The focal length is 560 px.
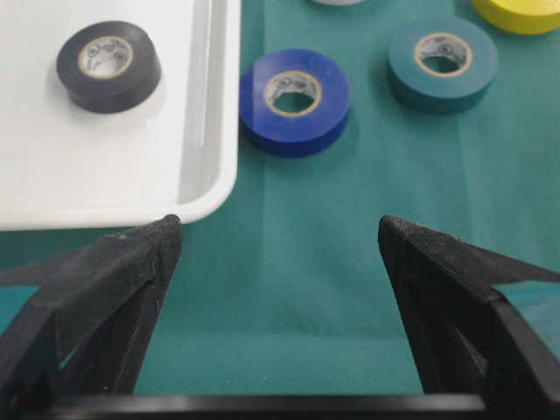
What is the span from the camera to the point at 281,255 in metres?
0.328

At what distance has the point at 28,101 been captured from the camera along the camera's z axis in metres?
0.389

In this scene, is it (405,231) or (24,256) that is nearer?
(405,231)

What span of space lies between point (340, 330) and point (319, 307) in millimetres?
17

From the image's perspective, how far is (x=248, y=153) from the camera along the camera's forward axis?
362 millimetres

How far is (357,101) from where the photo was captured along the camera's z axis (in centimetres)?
37.6

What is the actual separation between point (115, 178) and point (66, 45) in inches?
4.09

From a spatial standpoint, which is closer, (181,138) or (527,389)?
(527,389)

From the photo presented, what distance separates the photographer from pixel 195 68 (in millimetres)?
395

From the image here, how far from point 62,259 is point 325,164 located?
0.831ft

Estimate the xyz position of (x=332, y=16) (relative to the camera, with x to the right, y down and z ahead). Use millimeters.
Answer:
(45, -140, 412)

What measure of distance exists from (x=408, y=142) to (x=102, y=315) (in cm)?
28.5

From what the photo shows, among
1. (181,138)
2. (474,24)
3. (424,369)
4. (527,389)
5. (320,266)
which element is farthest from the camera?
(474,24)

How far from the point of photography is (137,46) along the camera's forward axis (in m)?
0.378

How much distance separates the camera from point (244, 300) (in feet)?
1.037

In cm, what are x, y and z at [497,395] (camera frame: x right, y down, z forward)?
(3.8, 3.2, 9.4)

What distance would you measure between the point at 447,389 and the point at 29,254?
284mm

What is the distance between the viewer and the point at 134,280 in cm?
12.6

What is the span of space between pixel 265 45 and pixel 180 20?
0.227ft

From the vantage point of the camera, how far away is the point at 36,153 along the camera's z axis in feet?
1.207

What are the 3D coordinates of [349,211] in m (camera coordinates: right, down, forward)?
(0.047, 0.004, 0.339)

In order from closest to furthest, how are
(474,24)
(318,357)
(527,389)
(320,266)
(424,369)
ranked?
(527,389) → (424,369) → (318,357) → (320,266) → (474,24)
